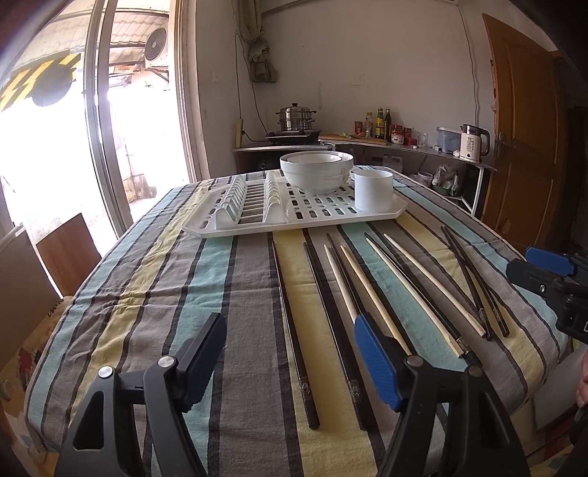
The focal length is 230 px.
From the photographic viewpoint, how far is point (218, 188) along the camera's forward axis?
0.545m

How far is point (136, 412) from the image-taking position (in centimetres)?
11.2

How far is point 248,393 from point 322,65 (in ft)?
6.724

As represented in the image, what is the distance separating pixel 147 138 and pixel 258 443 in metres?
3.263

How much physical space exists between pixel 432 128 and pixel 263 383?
1906 mm

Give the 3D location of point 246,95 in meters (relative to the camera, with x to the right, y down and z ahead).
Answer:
(-0.356, -1.276, 1.428)

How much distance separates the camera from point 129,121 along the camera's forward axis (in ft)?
6.599

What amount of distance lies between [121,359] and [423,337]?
0.276 m

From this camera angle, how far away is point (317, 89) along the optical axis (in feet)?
4.801

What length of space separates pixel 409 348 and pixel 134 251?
1.357ft

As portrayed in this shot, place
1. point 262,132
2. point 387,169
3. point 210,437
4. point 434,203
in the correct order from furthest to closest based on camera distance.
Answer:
point 262,132
point 387,169
point 434,203
point 210,437

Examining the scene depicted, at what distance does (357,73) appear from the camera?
1.273 meters

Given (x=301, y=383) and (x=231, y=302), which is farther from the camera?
(x=231, y=302)

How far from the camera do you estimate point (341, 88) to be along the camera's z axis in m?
1.394

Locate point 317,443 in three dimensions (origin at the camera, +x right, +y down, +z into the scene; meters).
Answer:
(0.016, 0.117, 0.104)

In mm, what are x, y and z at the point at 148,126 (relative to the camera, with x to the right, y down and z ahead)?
(-1845, -1687, 2121)

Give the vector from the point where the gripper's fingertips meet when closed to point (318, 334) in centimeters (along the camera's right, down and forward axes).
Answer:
(2.2, 3.1, 5.0)

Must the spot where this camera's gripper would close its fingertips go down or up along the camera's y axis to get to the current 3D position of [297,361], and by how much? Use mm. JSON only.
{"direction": "down", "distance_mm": 46}

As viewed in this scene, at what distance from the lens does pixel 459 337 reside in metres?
0.150

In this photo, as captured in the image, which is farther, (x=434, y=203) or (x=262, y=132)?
(x=262, y=132)

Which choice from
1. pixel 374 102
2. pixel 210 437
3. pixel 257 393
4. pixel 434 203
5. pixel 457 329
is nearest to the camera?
pixel 210 437

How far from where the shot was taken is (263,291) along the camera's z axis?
0.229 metres

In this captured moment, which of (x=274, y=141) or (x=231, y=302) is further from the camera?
(x=274, y=141)

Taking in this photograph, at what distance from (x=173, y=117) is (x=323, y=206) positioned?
1459 mm

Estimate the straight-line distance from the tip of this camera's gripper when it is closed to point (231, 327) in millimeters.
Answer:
86

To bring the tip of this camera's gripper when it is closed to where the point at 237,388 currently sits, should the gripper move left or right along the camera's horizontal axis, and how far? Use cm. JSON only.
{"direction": "left", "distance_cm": 3.9}

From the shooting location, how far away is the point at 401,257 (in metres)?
0.263
